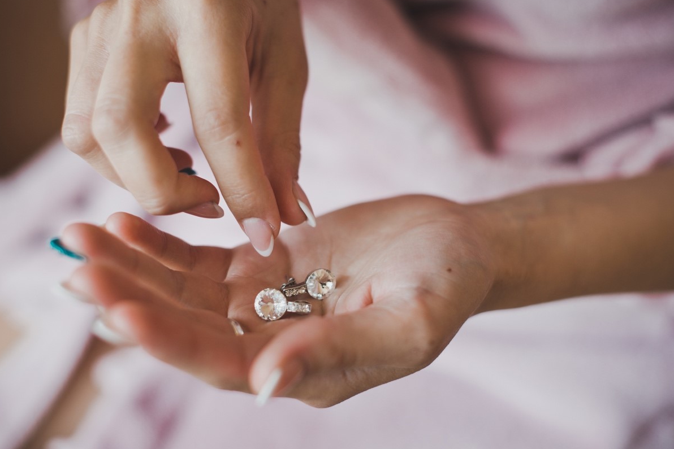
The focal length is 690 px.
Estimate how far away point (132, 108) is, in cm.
20.5
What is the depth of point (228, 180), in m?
0.221
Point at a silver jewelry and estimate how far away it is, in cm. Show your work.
Position in the image: (277, 305)
Opposite edges: (254, 303), (311, 308)
Apparent span = sqrt((311 - 254)**2 + (308 - 303)**2) = 57 px
Real span ~ 2.0 cm
Distance from the camera = focal length * real span / apparent span = 690 * 2.0 / 57 = 24.2 cm
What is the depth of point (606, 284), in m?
0.288
